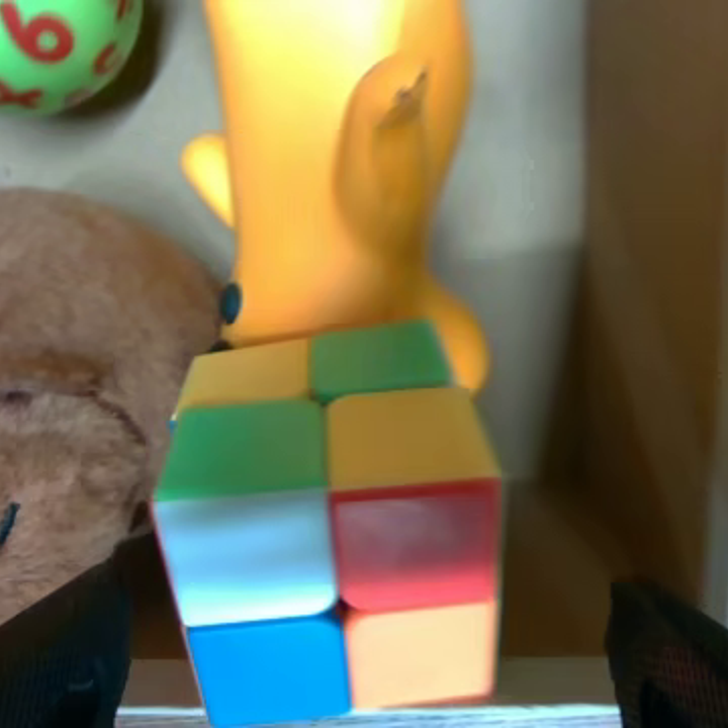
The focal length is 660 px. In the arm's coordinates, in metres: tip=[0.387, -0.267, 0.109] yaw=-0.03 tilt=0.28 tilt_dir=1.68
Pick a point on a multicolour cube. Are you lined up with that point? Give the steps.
Multicolour cube: pixel (334, 528)
Where the gripper would land: (368, 595)
Gap right in the picture ≈ -0.004 m
Gap up in the picture ≈ 0.012 m
Picture right, in the arm's axes = (cos(yaw), sin(yaw)) = (cos(-0.03), sin(-0.03)) = (1.000, -0.030)
Picture up, in the arm's axes = (-sin(yaw), cos(yaw)) = (0.030, 1.000)
Move = gap right × picture right + gap up × picture up = -0.004 × (1.000, -0.030) + 0.012 × (0.030, 1.000) = (-0.004, 0.012) m
New position = tip + move = (0.387, -0.267) + (-0.004, 0.012) = (0.383, -0.255) m
Length of the move = √((-0.004)² + 0.012²) = 0.013 m
Lined up (within 0.02 m)? 0.013 < 0.02, so yes
